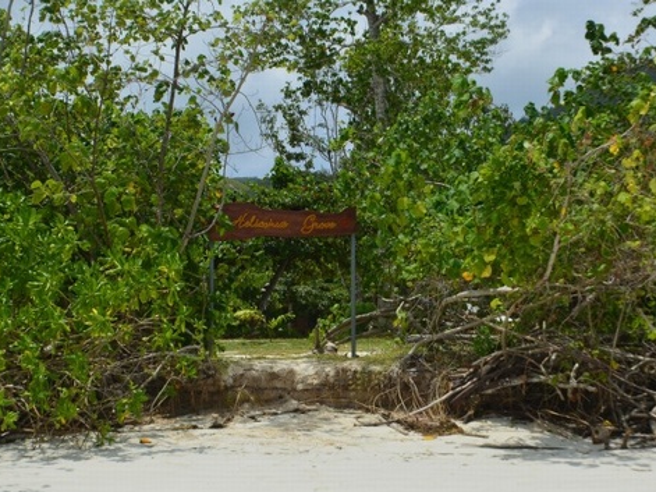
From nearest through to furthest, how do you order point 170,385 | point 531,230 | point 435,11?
point 531,230, point 170,385, point 435,11

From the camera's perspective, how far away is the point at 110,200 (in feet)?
28.1

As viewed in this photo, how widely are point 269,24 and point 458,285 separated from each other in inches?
112

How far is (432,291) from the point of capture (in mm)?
9686

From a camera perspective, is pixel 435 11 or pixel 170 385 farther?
pixel 435 11

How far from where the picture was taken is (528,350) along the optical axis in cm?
859

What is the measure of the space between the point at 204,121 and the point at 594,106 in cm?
359

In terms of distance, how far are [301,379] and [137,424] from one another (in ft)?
4.96

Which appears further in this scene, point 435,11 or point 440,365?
point 435,11

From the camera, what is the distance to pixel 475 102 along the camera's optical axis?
770 centimetres

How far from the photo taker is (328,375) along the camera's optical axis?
941 cm

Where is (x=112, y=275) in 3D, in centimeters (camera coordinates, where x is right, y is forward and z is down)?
(-169, 824, 23)

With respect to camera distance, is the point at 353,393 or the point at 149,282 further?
the point at 353,393

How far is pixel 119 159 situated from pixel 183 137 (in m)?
0.65

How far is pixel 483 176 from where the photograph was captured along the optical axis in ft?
24.5

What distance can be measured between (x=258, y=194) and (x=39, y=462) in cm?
739

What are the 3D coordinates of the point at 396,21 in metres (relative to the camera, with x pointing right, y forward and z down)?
(1.23, 19.05, -4.06)

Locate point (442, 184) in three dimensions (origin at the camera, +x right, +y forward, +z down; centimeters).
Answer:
(97, 899, -52)

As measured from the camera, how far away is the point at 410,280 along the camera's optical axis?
10.1 meters

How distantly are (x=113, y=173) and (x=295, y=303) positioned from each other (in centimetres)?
1107

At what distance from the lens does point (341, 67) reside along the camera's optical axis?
65.3 ft

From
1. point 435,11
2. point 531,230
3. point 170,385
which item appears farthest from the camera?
point 435,11

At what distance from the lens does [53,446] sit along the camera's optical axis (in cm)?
791
